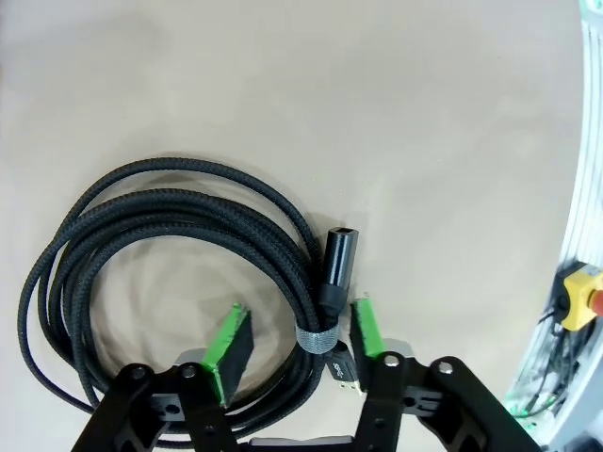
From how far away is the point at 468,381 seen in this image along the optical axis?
0.091 metres

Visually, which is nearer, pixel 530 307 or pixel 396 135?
pixel 396 135

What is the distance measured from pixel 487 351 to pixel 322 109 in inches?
7.42

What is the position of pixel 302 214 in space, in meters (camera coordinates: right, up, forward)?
(0.001, 0.007, 0.138)

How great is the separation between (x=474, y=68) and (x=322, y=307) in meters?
0.129

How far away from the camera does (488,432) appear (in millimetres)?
70

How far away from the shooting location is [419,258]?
15.8 cm

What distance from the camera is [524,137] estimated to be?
0.151 meters

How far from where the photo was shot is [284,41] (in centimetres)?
11.5

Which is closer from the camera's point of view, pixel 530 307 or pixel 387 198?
pixel 387 198

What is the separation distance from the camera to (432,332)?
0.583 feet

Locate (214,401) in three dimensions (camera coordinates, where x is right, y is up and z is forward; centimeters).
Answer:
(-2.4, -4.7, 8.5)

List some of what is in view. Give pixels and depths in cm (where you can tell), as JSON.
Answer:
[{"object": "small plug", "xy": [339, 259], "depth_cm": 13.1}, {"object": "coiled black cable", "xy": [170, 207]}]

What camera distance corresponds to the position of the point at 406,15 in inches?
4.69

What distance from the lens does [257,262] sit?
0.126 meters

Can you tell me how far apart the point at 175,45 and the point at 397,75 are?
0.088 m

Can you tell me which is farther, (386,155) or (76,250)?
(386,155)

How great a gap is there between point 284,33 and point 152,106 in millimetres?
56
